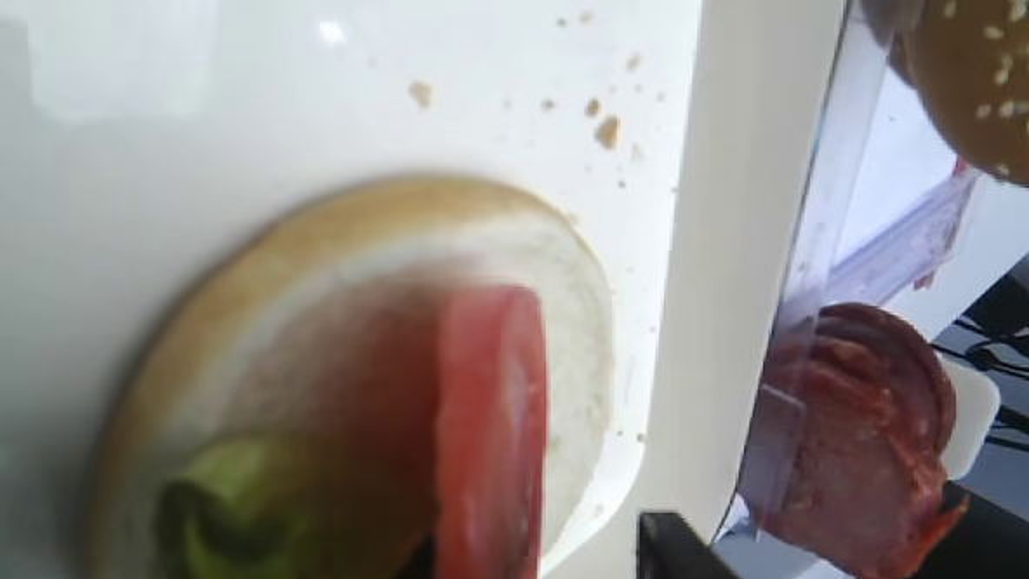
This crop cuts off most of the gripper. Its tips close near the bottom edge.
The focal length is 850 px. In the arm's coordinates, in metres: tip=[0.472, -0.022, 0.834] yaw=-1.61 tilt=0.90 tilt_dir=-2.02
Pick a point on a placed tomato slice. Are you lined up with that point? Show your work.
Placed tomato slice: at (491, 505)
Where the gripper would land if it went straight down: (368, 439)
Offset right in the picture ≈ -0.014 m (measured parallel to the ground, though from here the point appears right of the landing spot)
Offset up in the picture ≈ 0.027 m (measured parallel to the ground, though from here the point appears below the landing spot)
Picture right, in the arm's axes = (cos(yaw), sin(yaw)) = (cos(-1.61), sin(-1.61)) = (-0.039, -0.999)
Picture up, in the arm's axes = (-sin(yaw), cos(yaw)) = (0.999, -0.039)
Move = offset right · picture right + offset up · picture up = -0.014 · (-0.039, -0.999) + 0.027 · (0.999, -0.039) = (0.028, 0.013) m
Goal = tip + move = (0.472, -0.022) + (0.028, 0.013) = (0.500, -0.009) m
Distance to move = √(0.028² + 0.013²) = 0.031 m
Lined up (within 0.02 m)? 0.031 ≥ 0.02, so no
